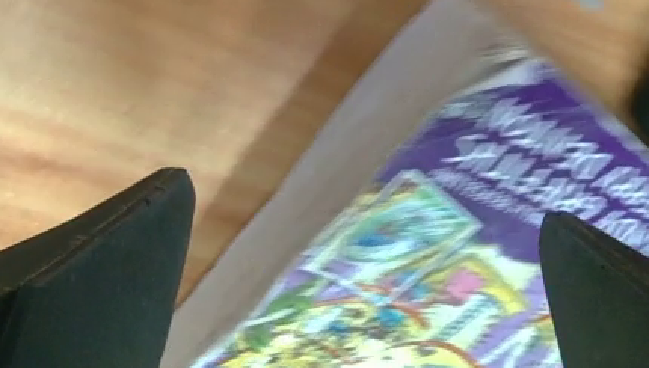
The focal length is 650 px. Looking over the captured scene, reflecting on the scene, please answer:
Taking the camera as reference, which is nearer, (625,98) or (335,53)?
(335,53)

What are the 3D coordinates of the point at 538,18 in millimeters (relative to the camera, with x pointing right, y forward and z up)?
(61, 181, 48)

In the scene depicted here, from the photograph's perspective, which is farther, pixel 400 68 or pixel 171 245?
pixel 400 68

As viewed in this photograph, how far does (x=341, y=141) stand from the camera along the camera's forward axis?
0.177 m

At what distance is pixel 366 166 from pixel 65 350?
0.291 ft

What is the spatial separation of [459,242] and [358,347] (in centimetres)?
4.6

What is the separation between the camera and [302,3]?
0.545ft

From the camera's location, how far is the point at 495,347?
21.9 cm

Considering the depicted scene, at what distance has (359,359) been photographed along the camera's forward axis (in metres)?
0.205

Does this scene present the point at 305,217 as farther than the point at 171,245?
Yes

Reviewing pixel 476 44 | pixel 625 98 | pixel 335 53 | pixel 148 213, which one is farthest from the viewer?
pixel 625 98

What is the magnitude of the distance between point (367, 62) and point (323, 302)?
0.068m

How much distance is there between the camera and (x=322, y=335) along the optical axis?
194 mm

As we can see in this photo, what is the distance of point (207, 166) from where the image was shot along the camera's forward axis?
0.612 feet

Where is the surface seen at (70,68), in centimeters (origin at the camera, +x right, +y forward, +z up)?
(-6.3, 16.4, 2.9)

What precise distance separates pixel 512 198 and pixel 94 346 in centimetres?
12.0

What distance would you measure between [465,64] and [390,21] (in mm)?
30

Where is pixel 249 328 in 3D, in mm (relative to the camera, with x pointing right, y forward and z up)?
(-20, 184, -39)

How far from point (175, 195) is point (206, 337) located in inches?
2.32

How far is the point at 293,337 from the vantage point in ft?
0.628

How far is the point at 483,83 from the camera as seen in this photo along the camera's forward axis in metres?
0.152

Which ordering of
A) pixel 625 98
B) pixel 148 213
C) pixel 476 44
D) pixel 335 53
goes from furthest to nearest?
1. pixel 625 98
2. pixel 335 53
3. pixel 476 44
4. pixel 148 213

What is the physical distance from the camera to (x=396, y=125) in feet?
0.531
